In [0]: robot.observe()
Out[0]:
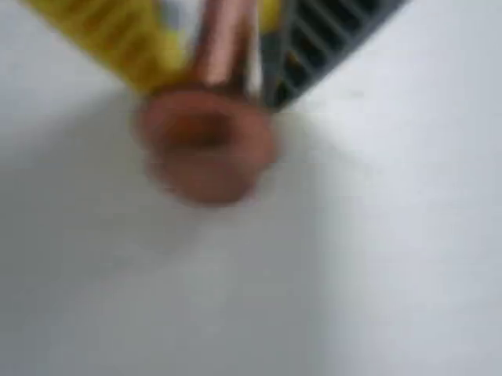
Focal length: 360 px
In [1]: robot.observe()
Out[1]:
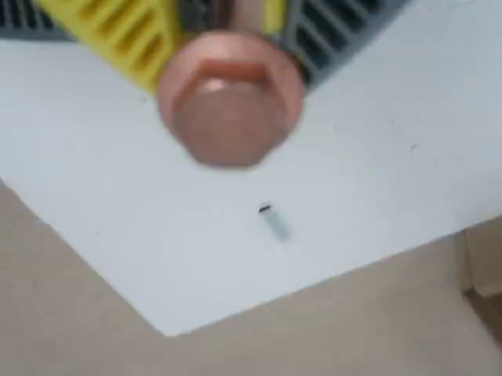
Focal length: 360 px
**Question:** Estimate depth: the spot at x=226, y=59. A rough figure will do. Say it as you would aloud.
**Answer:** Seven centimetres.

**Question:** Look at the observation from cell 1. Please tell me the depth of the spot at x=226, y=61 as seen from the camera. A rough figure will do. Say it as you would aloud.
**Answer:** Seven centimetres.

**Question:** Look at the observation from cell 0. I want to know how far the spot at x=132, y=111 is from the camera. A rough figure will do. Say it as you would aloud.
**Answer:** Ten centimetres.

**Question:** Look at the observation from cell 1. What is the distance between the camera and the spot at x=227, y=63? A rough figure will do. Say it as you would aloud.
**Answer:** Seven centimetres.

